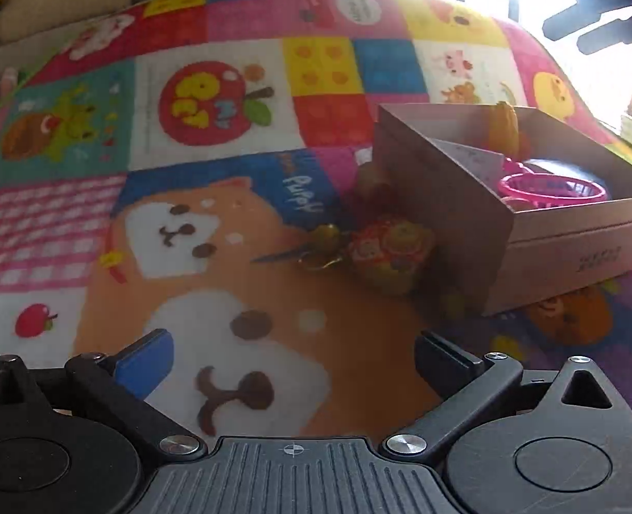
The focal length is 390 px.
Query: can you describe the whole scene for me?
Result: a dark grey gripper with open jaws is at the bottom of the view, facing a colourful mat printed with cartoon animals, fruit and checks. a pale cardboard-looking box sits open on the right with a bright pink rimmed item and something yellow-orange inside. a few small things lie on the mat to the left of the box, and bright light comes in at the top right.
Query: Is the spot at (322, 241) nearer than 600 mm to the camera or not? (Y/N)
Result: Y.
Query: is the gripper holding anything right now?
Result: no, its jaws are open and there's nothing between them.
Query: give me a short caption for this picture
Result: an open gripper over a bright cartoon-print mat, with a few small items and an open box on it.
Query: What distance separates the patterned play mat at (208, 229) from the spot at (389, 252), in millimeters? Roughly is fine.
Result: 140
